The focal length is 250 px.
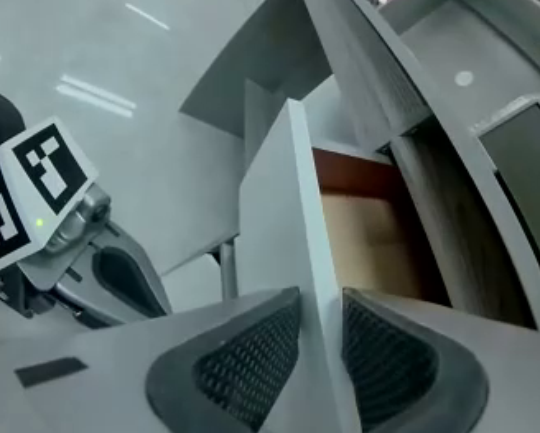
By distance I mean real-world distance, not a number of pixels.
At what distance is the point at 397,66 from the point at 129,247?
1.020 feet

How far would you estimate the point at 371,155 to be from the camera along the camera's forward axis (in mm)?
186

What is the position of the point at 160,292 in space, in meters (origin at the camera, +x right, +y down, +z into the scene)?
(-0.101, 0.070, 0.228)

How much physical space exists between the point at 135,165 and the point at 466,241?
0.810 metres

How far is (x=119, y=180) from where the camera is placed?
2.224 feet

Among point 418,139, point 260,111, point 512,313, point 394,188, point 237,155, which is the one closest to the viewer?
point 512,313

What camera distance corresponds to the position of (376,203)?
0.215 meters

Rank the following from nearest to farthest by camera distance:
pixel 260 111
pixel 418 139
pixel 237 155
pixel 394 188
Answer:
1. pixel 418 139
2. pixel 394 188
3. pixel 260 111
4. pixel 237 155

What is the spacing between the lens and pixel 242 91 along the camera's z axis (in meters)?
0.799

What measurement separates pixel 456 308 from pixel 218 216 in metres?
0.746

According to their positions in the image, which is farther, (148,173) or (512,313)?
(148,173)

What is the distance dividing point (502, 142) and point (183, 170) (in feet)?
2.728

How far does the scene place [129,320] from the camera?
7.32 inches

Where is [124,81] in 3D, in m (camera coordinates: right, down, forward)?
(-0.555, -0.461, 0.789)

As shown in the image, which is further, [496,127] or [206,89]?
[206,89]

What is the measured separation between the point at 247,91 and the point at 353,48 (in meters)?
0.555

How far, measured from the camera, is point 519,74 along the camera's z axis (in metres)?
0.314

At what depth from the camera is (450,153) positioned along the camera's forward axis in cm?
16.9

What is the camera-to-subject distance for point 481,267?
138 millimetres

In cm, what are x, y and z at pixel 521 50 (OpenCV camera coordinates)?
(56.8, -36.6, 30.3)

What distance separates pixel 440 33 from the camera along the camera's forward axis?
18.71 inches

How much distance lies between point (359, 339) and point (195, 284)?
15.42 inches

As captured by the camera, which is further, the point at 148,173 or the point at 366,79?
the point at 148,173
